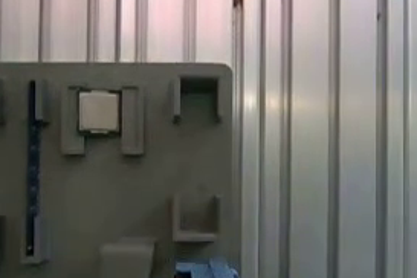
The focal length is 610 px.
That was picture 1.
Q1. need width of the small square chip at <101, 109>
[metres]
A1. 0.031 m

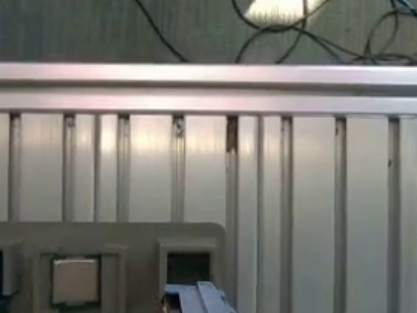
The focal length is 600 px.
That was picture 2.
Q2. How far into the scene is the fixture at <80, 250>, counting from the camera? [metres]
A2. 0.426 m

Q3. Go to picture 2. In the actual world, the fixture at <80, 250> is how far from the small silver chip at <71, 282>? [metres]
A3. 0.023 m

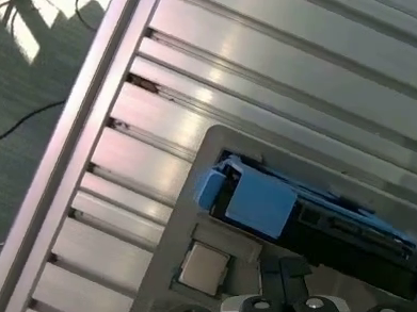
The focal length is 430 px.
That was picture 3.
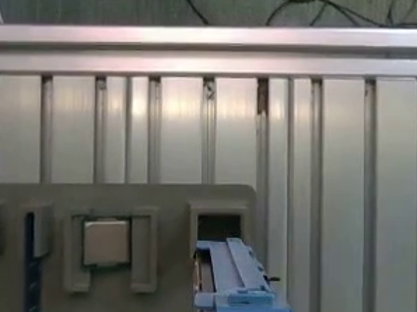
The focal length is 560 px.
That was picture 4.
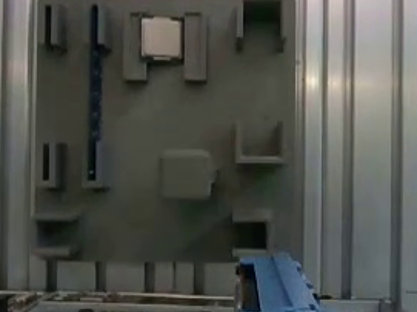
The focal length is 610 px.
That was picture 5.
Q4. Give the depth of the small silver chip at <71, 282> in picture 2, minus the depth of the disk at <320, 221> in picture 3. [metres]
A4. 0.228 m

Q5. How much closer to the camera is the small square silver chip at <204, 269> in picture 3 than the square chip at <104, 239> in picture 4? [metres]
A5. 0.067 m

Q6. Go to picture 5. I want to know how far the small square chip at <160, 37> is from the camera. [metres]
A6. 0.480 m

